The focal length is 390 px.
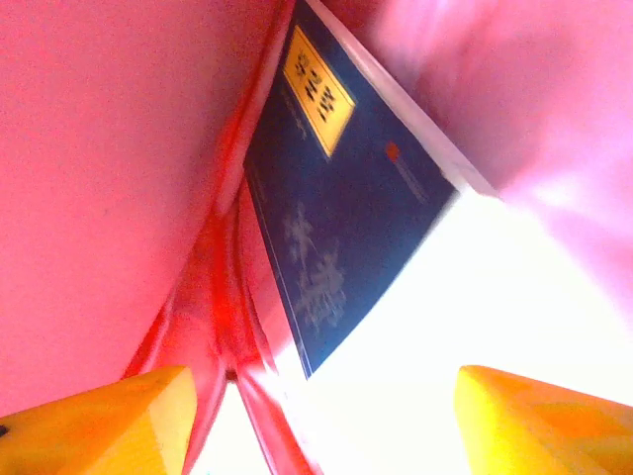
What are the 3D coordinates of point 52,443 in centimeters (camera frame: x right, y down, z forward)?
(-4.2, 3.2, 6.1)

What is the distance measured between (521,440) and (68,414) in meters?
0.080

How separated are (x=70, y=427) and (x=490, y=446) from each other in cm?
7.9

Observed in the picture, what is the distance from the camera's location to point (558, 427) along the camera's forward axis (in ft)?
0.224

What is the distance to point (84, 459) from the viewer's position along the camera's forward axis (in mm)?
55

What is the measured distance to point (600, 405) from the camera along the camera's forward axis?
0.220ft

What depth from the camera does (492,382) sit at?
7.9 cm

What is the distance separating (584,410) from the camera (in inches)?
2.75

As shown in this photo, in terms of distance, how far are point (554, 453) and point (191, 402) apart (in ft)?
0.247

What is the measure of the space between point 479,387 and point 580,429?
0.018 m

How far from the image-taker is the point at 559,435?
0.062 meters

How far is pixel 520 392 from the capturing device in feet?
0.245

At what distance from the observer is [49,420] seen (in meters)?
0.067

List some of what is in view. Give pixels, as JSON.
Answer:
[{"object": "dark blue book", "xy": [336, 208]}]

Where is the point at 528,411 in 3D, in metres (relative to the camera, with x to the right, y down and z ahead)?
(0.037, 0.030, 0.067)

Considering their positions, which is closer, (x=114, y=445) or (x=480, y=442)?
(x=114, y=445)
